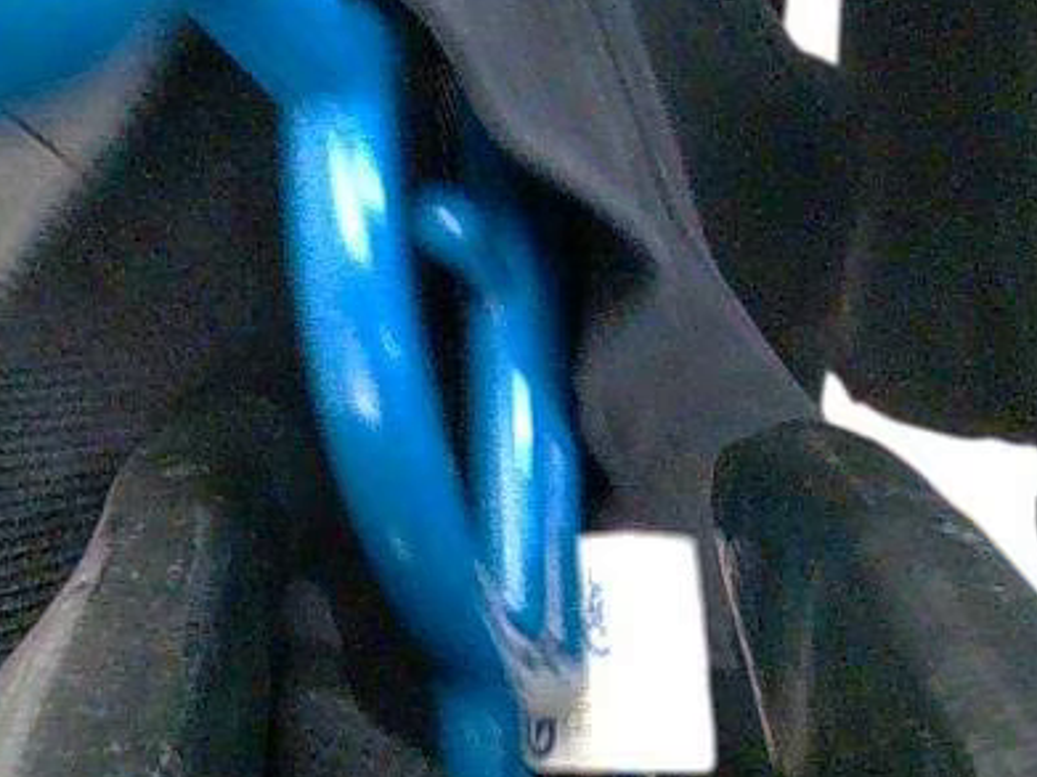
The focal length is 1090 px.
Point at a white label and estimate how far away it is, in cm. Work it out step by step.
Location: (643, 717)
Opposite edges: (620, 534), (620, 773)
Apparent span = 773 − 534 = 239 px
Actual span ≈ 2.4 cm
Depth = focal length × actual span / apparent span = 1090 × 2.4 / 239 = 10.9 cm
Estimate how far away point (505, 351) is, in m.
0.112
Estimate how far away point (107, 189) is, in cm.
9.9
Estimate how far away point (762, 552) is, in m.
0.086
